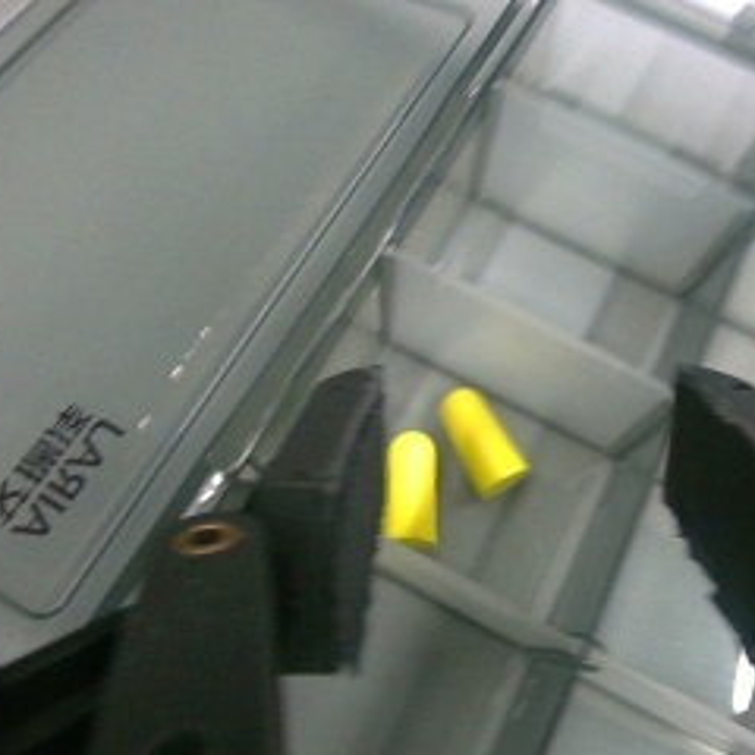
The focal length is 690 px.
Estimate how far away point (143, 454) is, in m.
0.137
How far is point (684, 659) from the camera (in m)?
0.150
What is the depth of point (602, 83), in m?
0.192
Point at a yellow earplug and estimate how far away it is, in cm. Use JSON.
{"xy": [489, 454], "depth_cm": 15.1}
